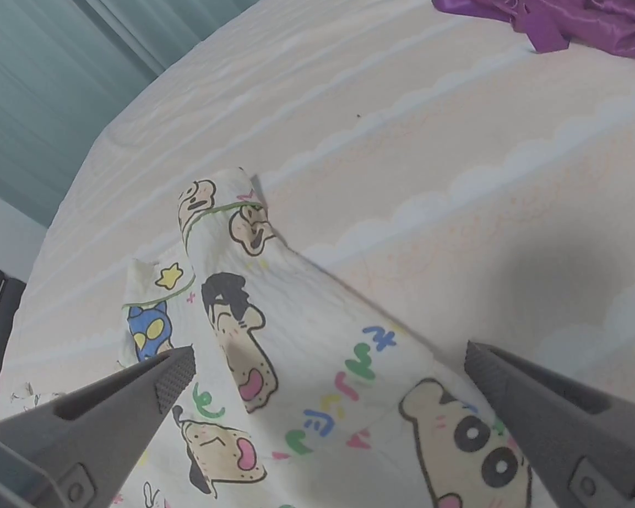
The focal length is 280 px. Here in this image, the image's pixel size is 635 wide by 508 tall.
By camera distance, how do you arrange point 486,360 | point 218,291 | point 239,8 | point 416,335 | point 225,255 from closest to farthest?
1. point 486,360
2. point 416,335
3. point 218,291
4. point 225,255
5. point 239,8

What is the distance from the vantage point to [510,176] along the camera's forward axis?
107 mm

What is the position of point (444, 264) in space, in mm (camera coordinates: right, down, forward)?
(50, 5, 108)

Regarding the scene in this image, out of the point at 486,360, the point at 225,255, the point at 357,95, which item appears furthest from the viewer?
the point at 357,95

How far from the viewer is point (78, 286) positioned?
299 millimetres

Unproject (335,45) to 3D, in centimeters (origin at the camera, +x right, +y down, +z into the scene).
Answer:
(1.8, -20.9, 24.1)

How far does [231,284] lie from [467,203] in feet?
0.360

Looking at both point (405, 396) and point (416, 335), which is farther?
point (416, 335)

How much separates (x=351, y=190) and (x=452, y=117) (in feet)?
0.230

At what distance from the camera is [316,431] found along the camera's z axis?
3.46 inches

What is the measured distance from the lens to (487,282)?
0.097 metres

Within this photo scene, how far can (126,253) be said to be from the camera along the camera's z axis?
0.257 metres

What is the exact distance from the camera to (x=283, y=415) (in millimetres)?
96

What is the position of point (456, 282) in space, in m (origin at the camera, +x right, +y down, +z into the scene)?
(0.053, 0.012, 0.103)

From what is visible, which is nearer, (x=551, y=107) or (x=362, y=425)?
(x=362, y=425)

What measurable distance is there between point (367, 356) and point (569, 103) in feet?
0.508

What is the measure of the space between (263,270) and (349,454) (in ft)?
0.282

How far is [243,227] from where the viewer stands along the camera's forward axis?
0.157m

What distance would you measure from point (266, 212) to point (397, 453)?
141mm

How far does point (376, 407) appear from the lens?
3.23 inches

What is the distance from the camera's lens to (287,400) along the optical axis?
0.319 feet

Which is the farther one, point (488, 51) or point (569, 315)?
point (488, 51)

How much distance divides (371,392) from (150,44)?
147.9cm
